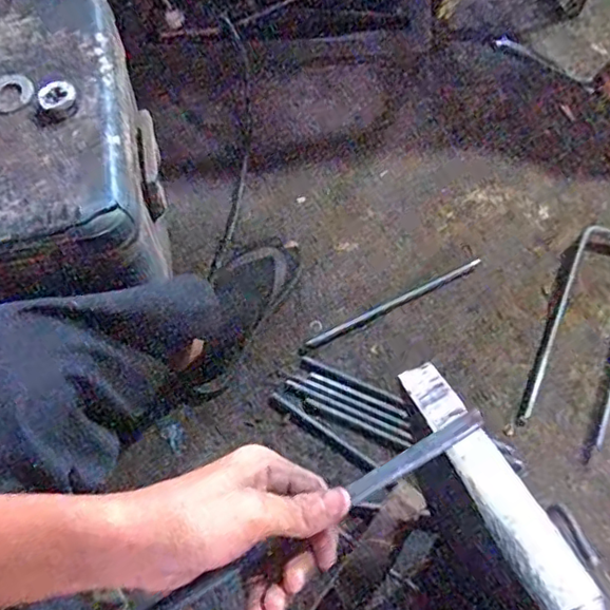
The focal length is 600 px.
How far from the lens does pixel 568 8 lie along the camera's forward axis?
1.15 m

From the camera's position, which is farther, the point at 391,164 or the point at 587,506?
the point at 391,164

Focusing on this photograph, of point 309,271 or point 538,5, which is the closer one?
point 309,271

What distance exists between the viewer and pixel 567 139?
1043mm

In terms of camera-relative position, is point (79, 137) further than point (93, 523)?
Yes

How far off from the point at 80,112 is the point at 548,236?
2.395 feet

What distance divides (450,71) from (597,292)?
18.62 inches

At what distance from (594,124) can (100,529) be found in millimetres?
1066

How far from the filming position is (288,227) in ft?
3.04

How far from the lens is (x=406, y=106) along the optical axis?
1.05m

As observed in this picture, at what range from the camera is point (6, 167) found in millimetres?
533

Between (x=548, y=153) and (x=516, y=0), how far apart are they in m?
0.34

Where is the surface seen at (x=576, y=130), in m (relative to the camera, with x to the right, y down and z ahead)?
(0.475, -0.305, 1.055)

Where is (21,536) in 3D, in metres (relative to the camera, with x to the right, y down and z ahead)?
(-0.149, 0.121, 0.309)

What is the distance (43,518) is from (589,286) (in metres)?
0.85

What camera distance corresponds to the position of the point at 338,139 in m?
1.00

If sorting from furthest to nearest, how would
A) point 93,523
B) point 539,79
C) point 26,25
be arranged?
point 539,79, point 26,25, point 93,523

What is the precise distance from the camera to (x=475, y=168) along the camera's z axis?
1012mm

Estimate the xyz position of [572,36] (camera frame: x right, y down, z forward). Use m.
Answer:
(0.514, -0.516, 1.159)

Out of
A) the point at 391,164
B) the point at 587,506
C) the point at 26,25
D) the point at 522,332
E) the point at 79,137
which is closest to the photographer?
the point at 79,137

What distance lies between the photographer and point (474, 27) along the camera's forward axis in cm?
115.3

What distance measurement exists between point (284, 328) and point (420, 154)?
1.298 ft

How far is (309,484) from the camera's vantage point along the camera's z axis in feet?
1.18
